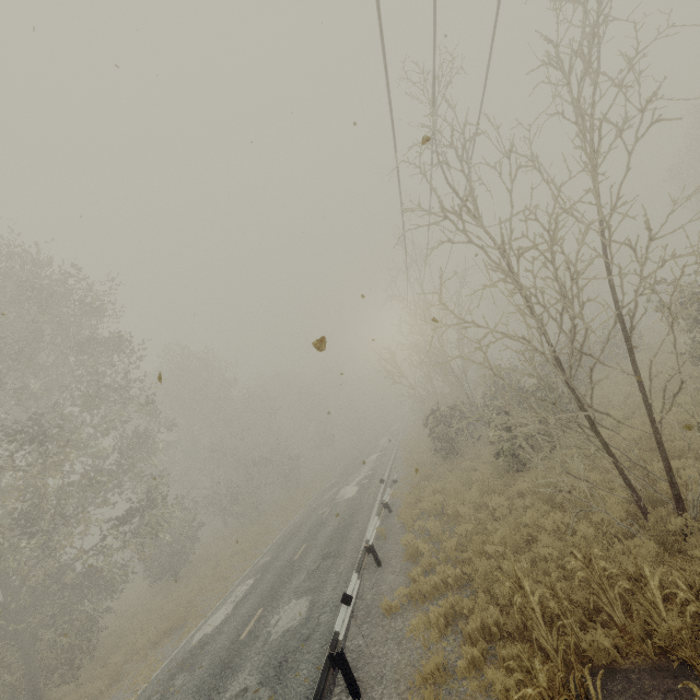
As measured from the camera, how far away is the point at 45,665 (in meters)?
13.8

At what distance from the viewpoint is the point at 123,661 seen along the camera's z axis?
559 inches

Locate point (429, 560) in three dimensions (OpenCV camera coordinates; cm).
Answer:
(225, 598, 995)

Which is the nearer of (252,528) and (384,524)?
(384,524)

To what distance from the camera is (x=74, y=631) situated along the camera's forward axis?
1623 cm

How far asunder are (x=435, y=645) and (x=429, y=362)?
22262 mm

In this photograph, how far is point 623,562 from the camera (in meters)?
6.57

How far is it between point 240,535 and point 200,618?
1368 cm

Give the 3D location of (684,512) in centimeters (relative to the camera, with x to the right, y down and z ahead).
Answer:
(649, 316, 680)

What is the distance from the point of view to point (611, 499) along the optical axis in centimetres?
833

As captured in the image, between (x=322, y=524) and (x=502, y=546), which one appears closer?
(x=502, y=546)

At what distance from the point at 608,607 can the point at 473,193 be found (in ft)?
29.2

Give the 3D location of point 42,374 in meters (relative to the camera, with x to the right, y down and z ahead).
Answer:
(-14.80, 1.18, 16.83)

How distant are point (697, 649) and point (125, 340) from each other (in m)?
19.4

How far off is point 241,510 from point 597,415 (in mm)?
28807

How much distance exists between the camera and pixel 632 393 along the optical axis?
1630 cm

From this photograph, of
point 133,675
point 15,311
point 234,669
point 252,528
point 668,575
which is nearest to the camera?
point 668,575

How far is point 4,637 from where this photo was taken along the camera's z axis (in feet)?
44.2

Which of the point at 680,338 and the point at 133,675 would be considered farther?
the point at 680,338

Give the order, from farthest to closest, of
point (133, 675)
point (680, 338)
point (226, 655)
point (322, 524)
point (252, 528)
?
point (252, 528)
point (680, 338)
point (322, 524)
point (133, 675)
point (226, 655)

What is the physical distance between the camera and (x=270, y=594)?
13023 mm

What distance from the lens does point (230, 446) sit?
107 feet

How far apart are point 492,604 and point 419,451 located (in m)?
19.1
